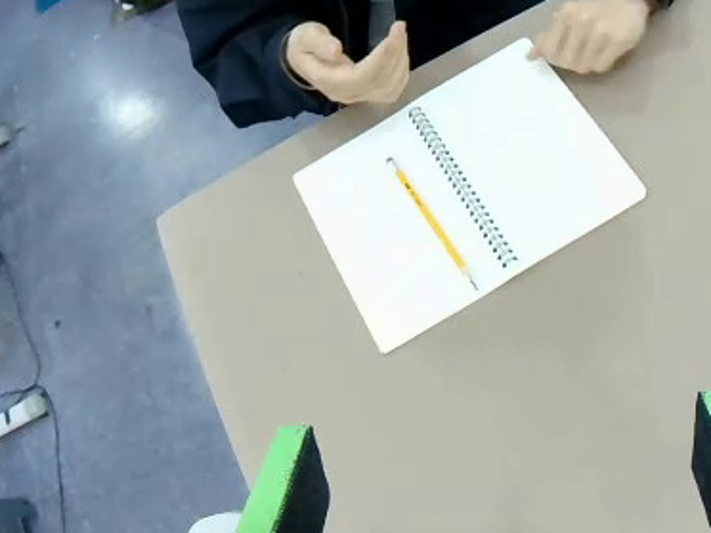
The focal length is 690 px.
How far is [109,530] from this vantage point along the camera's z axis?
1631 mm

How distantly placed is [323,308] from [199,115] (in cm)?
138.8

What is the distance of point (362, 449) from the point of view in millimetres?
598

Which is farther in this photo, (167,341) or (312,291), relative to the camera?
(167,341)

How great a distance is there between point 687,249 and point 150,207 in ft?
5.141

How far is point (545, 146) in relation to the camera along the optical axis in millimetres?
620

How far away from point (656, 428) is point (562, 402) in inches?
3.26

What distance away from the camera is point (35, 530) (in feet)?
5.576

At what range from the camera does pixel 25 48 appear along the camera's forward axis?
7.443 feet

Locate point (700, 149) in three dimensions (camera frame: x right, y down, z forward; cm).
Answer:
(31.5, -10.5, 57.3)

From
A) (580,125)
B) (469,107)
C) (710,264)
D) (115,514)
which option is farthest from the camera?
(115,514)

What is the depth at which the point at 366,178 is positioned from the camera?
669mm

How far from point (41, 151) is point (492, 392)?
1.940 metres

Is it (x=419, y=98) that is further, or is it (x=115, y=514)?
(x=115, y=514)

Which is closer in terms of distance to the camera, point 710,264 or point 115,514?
point 710,264

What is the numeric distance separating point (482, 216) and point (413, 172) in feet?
0.268

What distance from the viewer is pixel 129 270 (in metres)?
1.823

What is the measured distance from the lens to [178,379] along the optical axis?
1688 mm

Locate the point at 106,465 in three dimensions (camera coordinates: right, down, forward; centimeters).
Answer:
(-65.6, 51.9, 168.3)

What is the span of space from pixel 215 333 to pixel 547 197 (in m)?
0.345

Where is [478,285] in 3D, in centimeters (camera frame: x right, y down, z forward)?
(10.8, 1.7, 60.4)

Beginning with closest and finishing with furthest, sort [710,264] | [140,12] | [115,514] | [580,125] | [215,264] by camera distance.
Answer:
[710,264] → [580,125] → [215,264] → [115,514] → [140,12]

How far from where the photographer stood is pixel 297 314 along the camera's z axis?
2.146 feet
